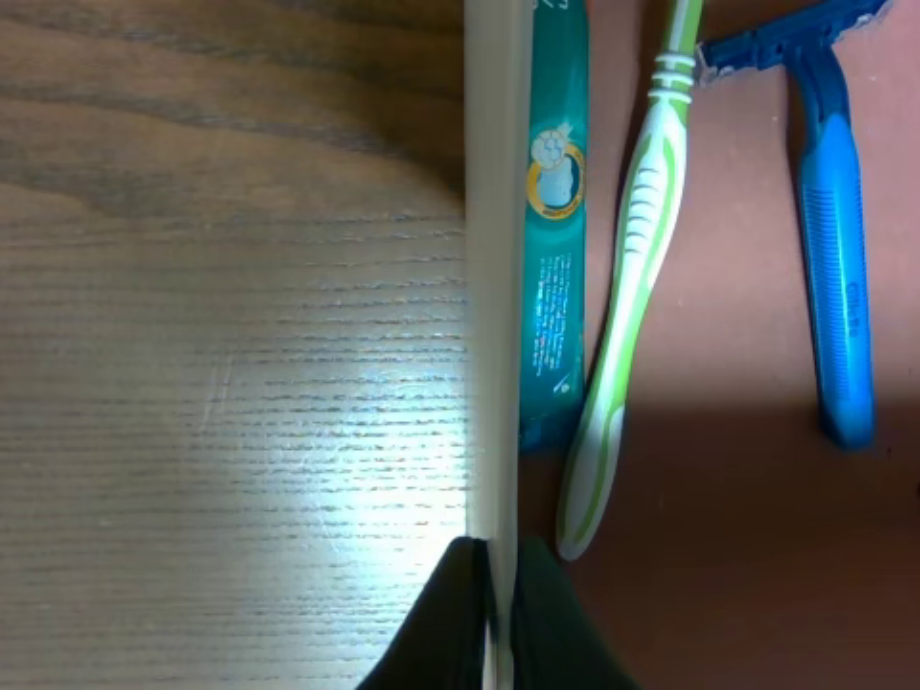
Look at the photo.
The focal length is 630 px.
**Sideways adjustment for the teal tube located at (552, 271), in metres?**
0.017 m right

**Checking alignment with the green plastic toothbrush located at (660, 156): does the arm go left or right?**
right

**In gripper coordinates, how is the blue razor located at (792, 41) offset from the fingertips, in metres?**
0.068 m right, 0.073 m up and 0.080 m forward

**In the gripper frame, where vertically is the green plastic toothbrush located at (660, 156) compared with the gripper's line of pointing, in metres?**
0.049 m up

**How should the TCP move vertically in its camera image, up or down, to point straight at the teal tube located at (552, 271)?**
up

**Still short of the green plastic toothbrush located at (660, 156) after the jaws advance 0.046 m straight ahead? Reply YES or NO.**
YES

